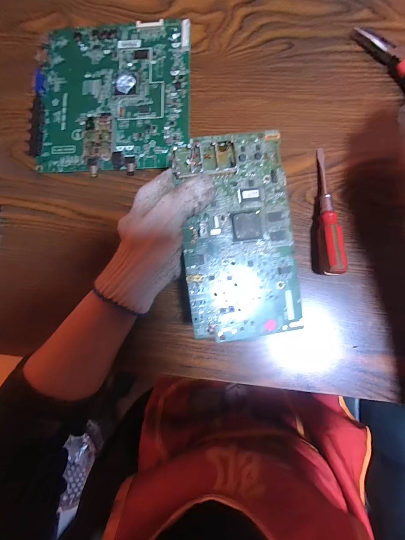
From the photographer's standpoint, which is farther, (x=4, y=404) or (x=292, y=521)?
(x=4, y=404)

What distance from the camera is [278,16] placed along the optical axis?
280 mm

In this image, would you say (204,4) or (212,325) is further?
(204,4)

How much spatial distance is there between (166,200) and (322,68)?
0.259 meters

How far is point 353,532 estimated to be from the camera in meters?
0.177

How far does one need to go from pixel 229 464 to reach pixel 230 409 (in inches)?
5.52

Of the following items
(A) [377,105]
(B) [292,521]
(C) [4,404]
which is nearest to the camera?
(B) [292,521]

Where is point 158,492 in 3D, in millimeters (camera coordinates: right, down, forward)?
(-44, 221, 235)

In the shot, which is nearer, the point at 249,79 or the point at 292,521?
the point at 292,521

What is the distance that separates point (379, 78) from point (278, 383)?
1.184 feet

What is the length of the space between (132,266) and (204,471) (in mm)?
244

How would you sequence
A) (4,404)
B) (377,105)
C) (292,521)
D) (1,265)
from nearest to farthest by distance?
1. (292,521)
2. (4,404)
3. (377,105)
4. (1,265)

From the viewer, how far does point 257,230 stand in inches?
8.61

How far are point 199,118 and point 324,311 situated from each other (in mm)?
261

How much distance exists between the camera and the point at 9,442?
0.707ft

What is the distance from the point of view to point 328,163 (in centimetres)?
26.4

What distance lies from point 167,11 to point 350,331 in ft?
1.404

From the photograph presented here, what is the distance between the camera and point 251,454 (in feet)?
0.922

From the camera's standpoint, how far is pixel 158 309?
0.860 ft

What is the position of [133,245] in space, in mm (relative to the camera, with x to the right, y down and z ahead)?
(-57, -20, 194)

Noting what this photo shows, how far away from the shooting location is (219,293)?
219 mm

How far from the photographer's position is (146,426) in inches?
16.52

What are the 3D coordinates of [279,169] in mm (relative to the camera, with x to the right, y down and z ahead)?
(72, -94, 221)
